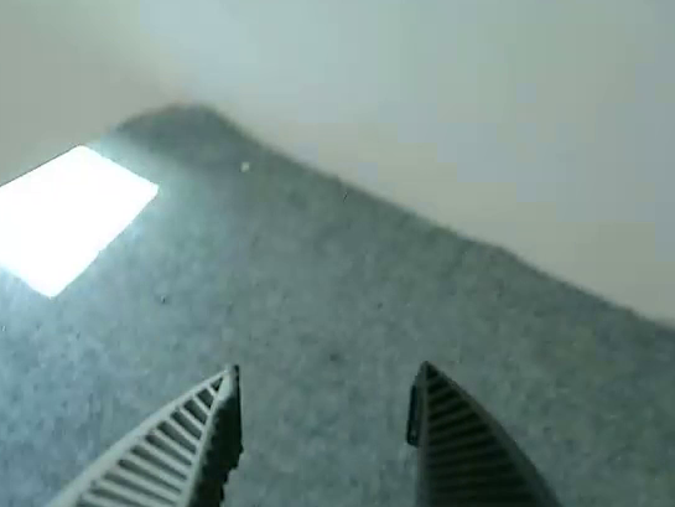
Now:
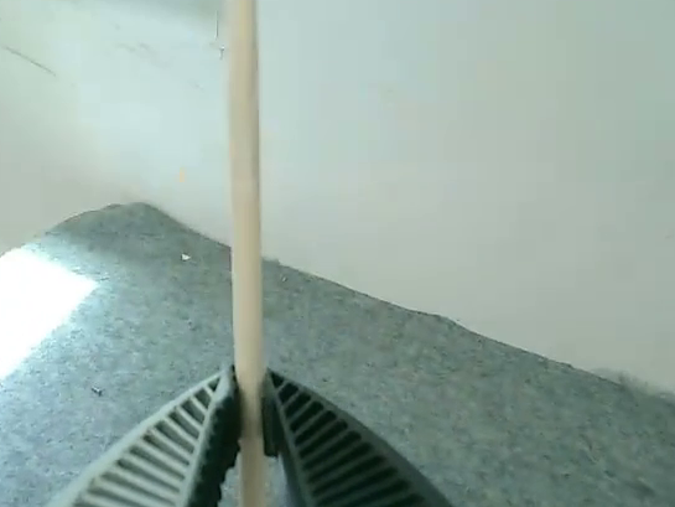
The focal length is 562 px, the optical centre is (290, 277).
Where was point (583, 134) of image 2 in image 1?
out of view
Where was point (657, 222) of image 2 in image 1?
out of view
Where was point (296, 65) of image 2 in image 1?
out of view
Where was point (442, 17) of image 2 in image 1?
out of view
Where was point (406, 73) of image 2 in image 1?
out of view
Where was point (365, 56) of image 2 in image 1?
out of view
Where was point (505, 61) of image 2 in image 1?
out of view
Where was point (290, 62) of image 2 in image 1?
out of view
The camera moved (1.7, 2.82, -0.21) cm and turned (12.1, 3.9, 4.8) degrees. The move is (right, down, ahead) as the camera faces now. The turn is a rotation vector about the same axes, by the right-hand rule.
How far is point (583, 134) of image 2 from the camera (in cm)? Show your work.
Same point in image 1: out of view, so can't triangulate
Depth by eye ≈ 36.7 cm
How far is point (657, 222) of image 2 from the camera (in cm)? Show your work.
Same point in image 1: out of view, so can't triangulate
Depth by eye ≈ 37.7 cm
